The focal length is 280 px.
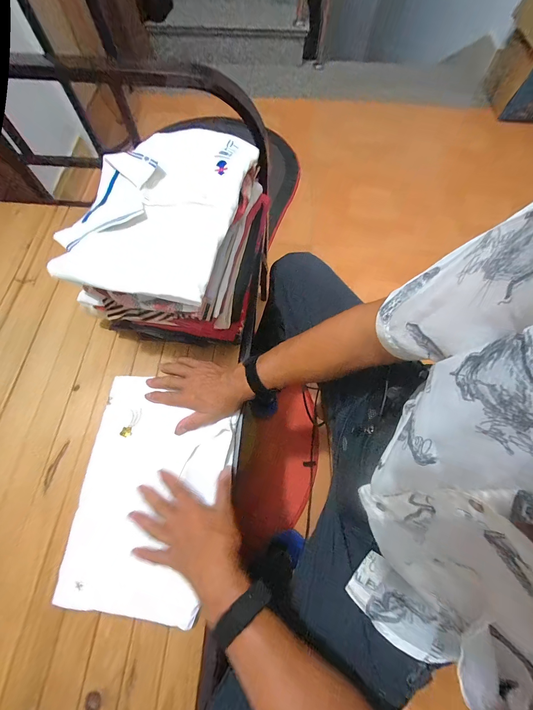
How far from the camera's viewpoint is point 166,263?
37.4cm

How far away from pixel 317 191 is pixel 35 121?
1204 mm

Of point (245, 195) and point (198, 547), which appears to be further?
point (245, 195)

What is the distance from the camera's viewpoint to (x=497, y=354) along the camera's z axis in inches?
7.54

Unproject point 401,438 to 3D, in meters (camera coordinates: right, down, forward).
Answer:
(0.135, 0.083, 0.284)

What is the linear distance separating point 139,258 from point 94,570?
44.2cm

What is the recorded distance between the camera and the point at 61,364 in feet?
1.80

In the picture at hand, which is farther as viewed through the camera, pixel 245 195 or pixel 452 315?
pixel 245 195

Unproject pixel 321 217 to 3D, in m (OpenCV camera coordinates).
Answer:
(0.243, -0.606, 1.247)

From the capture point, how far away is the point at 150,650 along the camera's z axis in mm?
394

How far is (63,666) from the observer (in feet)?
1.23

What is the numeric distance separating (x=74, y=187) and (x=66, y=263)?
46.13 inches

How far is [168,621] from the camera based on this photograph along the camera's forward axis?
0.38 metres

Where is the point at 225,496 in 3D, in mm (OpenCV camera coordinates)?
(-58, 200, 400)

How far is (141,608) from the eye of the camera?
0.39 m

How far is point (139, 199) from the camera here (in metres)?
0.40

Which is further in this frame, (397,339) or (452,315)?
(397,339)

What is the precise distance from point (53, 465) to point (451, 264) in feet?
2.03

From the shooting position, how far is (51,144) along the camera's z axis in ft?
4.08

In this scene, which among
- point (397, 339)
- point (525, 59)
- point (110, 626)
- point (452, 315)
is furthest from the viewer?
point (525, 59)

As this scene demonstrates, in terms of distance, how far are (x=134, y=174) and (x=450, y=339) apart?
0.47 m

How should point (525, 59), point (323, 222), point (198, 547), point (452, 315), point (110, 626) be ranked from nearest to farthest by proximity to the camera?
point (452, 315), point (198, 547), point (110, 626), point (323, 222), point (525, 59)
